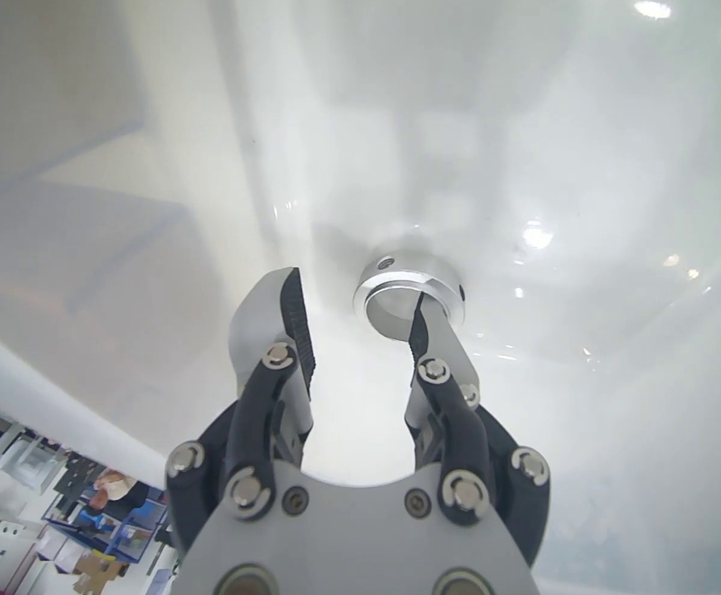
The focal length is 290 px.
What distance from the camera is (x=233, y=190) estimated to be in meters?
0.125

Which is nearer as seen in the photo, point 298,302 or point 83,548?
point 298,302

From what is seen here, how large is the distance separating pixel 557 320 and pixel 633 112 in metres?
0.084

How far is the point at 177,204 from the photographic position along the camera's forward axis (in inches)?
5.27

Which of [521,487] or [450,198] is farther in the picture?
[450,198]

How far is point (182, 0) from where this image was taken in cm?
8.0

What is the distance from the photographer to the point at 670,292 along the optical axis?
10.3cm

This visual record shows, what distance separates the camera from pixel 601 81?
0.070 meters

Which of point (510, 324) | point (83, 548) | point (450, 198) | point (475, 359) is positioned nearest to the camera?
point (450, 198)

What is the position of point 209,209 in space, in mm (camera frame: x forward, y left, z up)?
(136, 73, 42)

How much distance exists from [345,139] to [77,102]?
0.087 m

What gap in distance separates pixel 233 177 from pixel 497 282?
12.1 cm

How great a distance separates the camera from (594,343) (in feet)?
0.431

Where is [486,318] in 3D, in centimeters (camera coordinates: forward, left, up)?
(13.8, -6.0, -1.0)

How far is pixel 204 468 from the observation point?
0.214 ft

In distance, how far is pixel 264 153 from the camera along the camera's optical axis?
0.357ft

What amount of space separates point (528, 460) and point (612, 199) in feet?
0.275

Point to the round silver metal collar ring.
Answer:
(407, 288)
